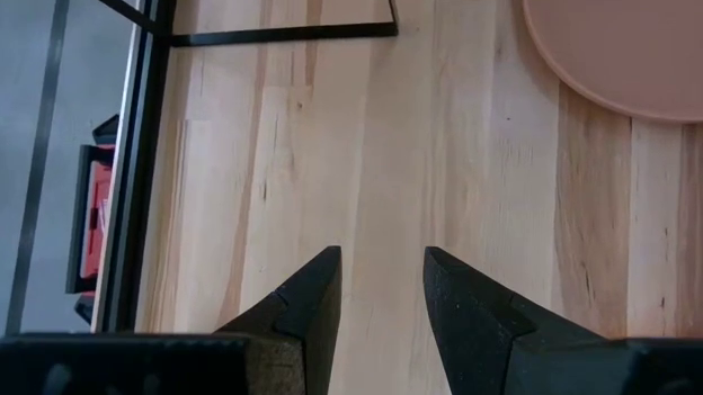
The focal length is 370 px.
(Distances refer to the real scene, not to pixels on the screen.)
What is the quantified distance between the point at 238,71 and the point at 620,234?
1.009 feet

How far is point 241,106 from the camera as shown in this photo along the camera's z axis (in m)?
0.303

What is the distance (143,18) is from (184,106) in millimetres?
75

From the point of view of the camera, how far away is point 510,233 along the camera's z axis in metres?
0.246

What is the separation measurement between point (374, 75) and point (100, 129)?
2.881 ft

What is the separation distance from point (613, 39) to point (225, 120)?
292 mm

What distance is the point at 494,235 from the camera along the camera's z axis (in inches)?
9.77

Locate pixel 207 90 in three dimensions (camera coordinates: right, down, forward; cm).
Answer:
(-12.3, -9.2, 31.3)

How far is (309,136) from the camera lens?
28.7 cm

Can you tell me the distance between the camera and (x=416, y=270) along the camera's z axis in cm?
25.8

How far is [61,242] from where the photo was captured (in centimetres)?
138.1

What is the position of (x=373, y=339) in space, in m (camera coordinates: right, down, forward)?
(0.016, 0.102, 0.260)

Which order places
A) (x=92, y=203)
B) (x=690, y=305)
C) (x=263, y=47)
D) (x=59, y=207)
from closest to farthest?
(x=690, y=305)
(x=263, y=47)
(x=92, y=203)
(x=59, y=207)

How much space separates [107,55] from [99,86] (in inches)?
4.86

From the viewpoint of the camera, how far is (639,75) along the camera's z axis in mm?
237

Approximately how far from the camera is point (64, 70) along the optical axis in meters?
1.461

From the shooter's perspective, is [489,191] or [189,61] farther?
[189,61]

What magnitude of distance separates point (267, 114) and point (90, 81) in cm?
152.8

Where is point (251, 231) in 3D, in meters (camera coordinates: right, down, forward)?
(-0.079, 0.027, 0.290)

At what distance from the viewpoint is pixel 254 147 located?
0.974 feet

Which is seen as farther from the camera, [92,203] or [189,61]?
[92,203]

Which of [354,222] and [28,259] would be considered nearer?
[354,222]

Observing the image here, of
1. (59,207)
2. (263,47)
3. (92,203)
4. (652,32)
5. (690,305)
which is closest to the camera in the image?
(690,305)
